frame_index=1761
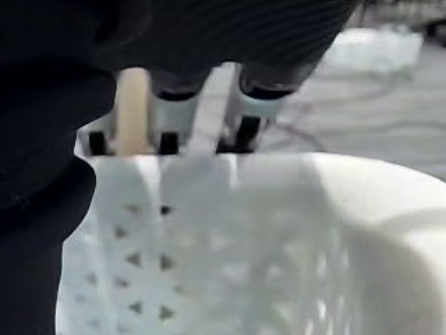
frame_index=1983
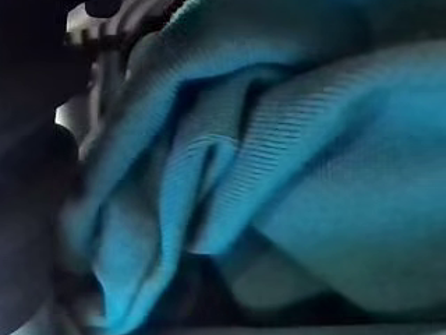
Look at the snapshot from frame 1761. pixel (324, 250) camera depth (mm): 110
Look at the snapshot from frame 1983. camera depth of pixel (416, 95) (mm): 60
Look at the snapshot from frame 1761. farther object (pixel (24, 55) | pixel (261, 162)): pixel (261, 162)
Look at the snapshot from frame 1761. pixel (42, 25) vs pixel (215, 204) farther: pixel (215, 204)
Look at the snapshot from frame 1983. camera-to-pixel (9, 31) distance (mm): 44
